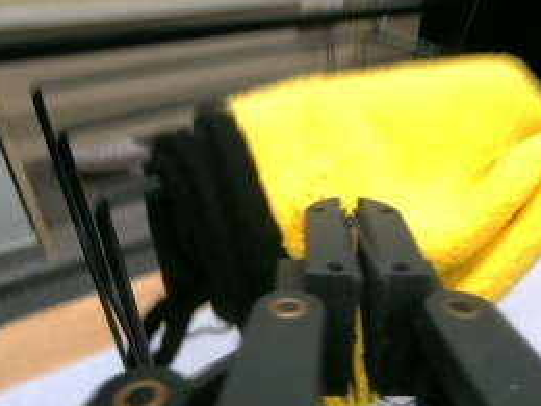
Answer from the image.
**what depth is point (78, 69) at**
125.9 centimeters

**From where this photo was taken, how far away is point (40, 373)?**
40.6 centimeters

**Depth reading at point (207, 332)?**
42.1 centimeters

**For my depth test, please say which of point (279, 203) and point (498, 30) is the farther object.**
point (498, 30)

